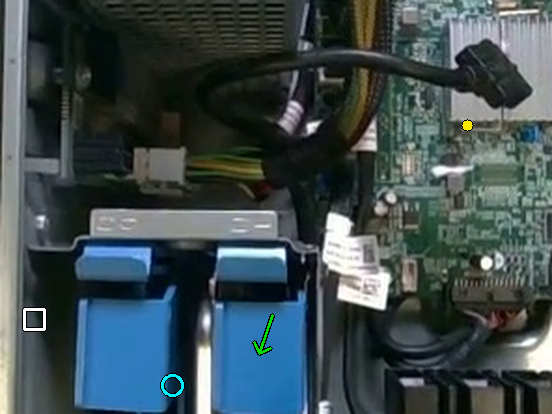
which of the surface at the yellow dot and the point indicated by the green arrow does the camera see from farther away the surface at the yellow dot
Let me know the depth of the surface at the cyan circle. 17.6 centimetres
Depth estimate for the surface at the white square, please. 16.8 centimetres
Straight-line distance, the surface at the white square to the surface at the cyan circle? 3.6 centimetres
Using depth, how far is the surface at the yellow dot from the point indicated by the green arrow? 17.6 centimetres
